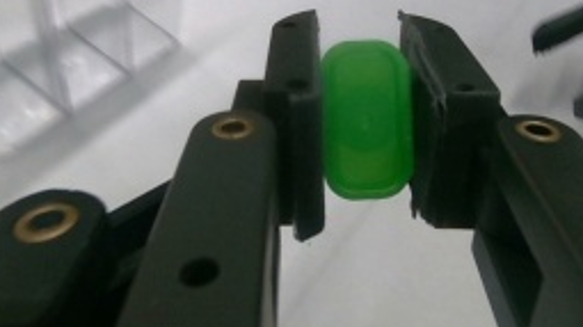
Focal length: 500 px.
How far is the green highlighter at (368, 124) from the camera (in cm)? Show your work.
Real span ≈ 3.0 cm
Edge pixels: (366, 41), (370, 197)
Span in the image = √((370 - 366)² + (197 - 41)²) = 156 px
Distance from the camera = focal length · real span / span in the image = 500 · 3.0 / 156 = 9.6 cm
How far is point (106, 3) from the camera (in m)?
0.23
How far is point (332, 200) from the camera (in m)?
0.26
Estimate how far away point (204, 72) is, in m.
0.30
